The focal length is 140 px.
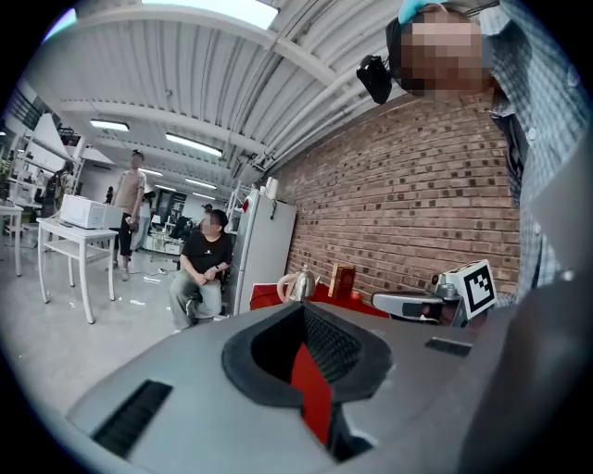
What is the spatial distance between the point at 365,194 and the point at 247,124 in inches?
93.70

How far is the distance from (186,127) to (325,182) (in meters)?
2.740

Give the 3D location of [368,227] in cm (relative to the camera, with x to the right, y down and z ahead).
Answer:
(51.0, -5.6, 96.7)

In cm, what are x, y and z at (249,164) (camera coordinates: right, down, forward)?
(-110.8, -159.8, 287.4)

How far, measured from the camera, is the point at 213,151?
2.269 metres

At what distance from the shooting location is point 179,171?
153.83 inches

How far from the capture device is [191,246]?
1.215 meters

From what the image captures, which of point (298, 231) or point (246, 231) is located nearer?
point (246, 231)

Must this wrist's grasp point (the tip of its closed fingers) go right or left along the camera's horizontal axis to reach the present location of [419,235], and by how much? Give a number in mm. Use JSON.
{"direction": "right", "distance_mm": 695}

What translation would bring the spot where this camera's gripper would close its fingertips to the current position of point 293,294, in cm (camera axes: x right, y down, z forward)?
(-3.4, 23.2, 52.4)

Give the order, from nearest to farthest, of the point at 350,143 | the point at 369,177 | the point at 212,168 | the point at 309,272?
1. the point at 309,272
2. the point at 369,177
3. the point at 350,143
4. the point at 212,168

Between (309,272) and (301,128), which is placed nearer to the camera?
(309,272)

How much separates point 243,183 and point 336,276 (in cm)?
394.6

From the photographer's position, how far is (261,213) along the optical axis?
1.436m

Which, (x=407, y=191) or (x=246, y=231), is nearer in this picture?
(x=407, y=191)

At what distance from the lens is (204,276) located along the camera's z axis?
115.6 cm

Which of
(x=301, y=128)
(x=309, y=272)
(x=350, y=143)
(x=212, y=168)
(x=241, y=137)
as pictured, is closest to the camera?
(x=309, y=272)

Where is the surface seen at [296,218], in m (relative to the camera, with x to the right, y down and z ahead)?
(-0.024, -0.217, 1.779)

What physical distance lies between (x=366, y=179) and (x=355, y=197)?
0.584 feet

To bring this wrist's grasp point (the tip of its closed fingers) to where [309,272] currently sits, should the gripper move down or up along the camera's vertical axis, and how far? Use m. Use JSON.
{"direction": "down", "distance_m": 0.137}

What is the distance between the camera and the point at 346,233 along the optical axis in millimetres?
1112

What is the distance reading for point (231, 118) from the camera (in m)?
1.837

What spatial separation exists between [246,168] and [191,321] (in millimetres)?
3145

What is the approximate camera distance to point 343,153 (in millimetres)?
1295

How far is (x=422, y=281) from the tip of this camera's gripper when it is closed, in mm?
869

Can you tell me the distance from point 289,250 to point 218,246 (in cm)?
84.2

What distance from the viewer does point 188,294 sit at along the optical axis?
1.004 meters
